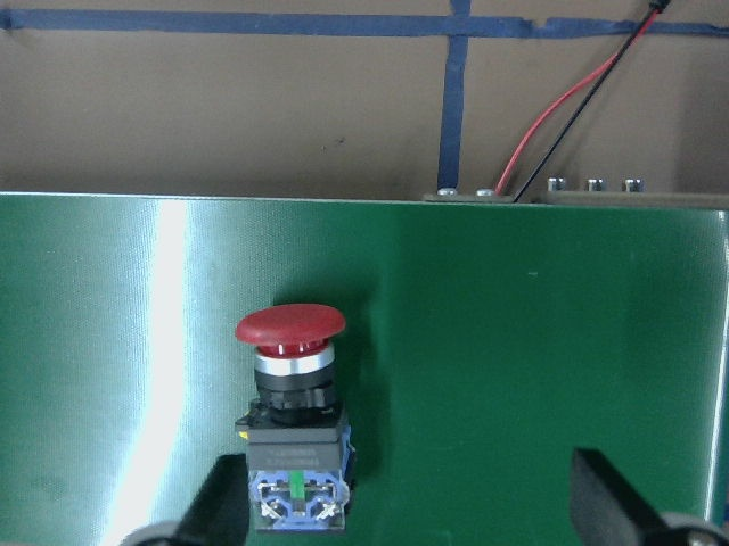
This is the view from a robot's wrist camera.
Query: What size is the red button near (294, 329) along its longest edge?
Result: 3.8 cm
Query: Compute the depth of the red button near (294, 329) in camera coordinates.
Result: 18.7 cm
